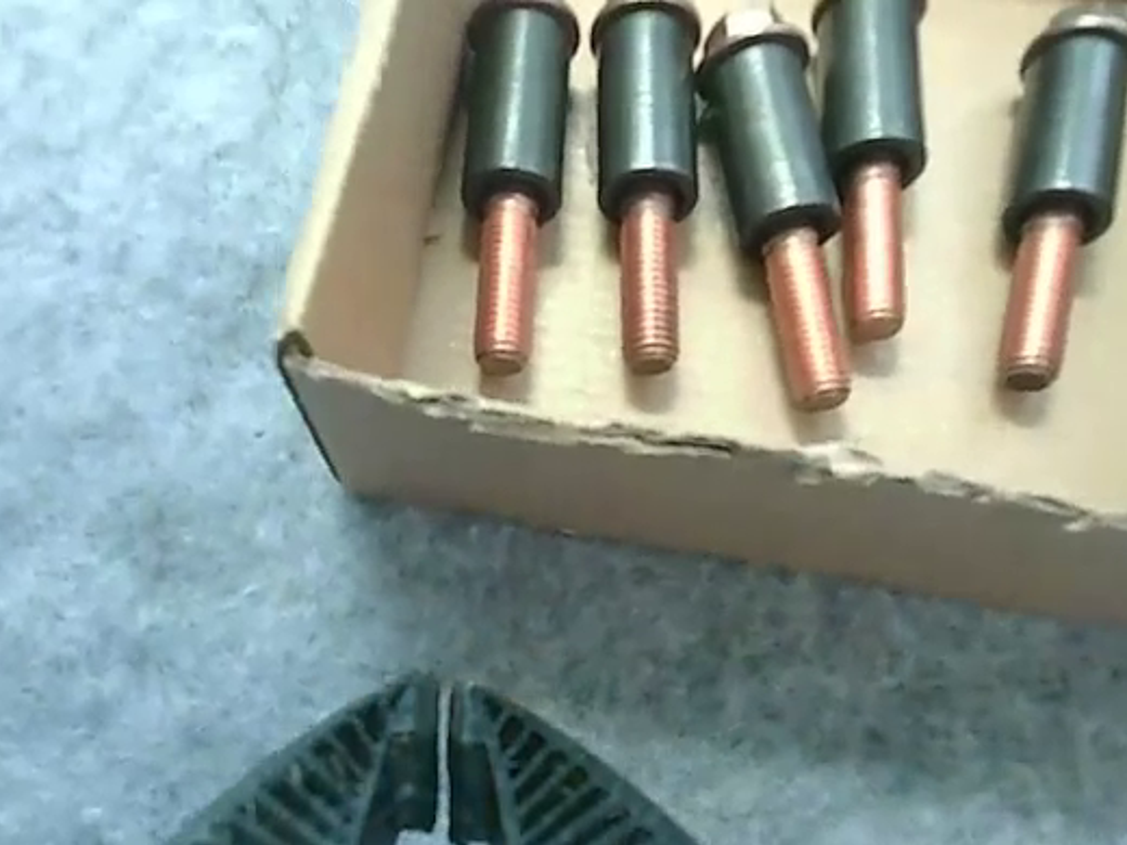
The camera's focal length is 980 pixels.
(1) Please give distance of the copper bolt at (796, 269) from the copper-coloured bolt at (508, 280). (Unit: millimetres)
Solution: Around 49 mm
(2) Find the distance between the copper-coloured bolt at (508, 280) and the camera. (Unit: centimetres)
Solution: Around 16.4 cm
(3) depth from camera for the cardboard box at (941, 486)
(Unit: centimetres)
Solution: Around 11.2 cm
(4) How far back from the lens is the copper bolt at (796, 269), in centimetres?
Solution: Around 16.6 cm
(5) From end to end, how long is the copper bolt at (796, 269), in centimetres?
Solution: Around 3.1 cm
